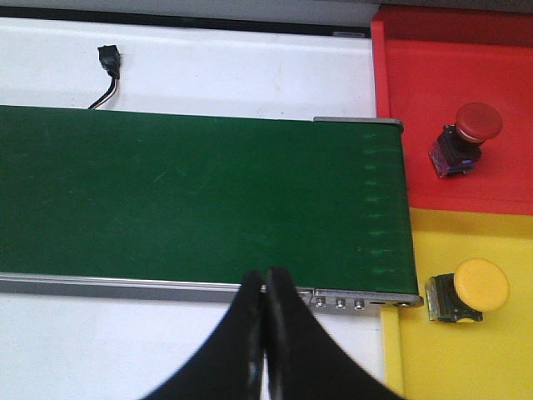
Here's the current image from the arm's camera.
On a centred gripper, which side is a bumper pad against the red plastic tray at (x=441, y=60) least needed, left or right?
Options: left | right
left
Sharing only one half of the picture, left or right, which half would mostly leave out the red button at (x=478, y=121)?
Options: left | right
left
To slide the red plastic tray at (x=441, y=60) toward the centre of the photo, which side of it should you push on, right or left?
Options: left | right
right
